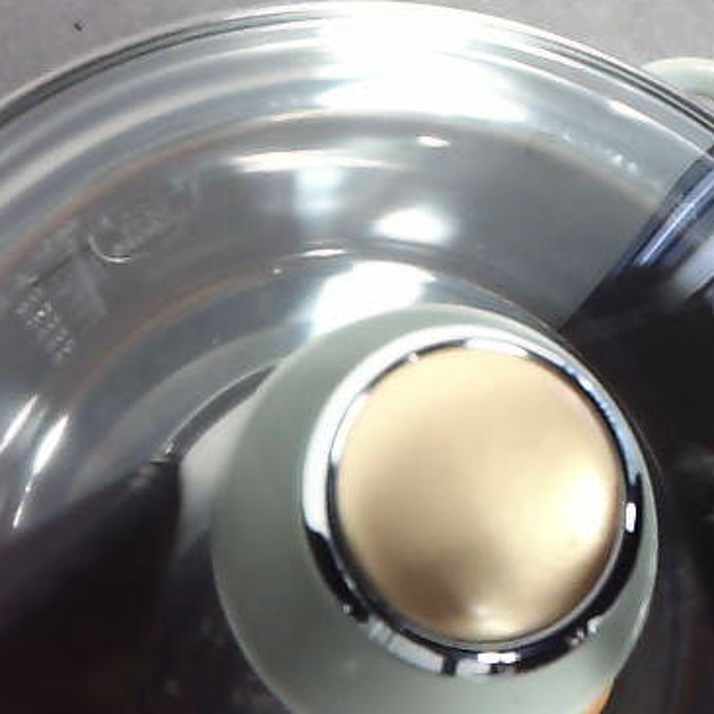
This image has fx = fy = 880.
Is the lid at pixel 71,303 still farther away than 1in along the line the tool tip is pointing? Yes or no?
Yes.
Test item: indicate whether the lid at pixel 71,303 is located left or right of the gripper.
Easy: left.
